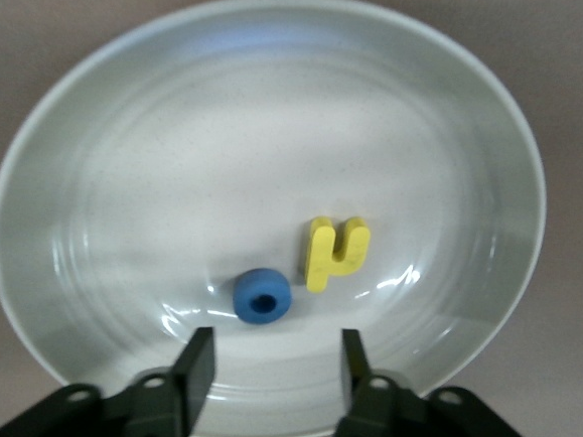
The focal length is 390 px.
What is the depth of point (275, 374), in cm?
19.9
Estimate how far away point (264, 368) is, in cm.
19.7
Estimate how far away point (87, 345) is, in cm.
16.0
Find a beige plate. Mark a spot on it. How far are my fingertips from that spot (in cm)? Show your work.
Where the fingertips would meet: pixel (279, 349), depth: about 16.4 cm
Beige plate: pixel (465, 145), depth: about 14.4 cm
Forward = object depth - fingertip depth = 14.4 - 16.4 = -2.0 cm
Right of the fingertips: about 7.0 cm
Down from the fingertips: about -8.3 cm
Total distance = sqrt(forward^2 + right^2 + down^2) = sqrt((-2.0)^2 + 7.0^2 + (-8.3)^2) = 11.0 cm
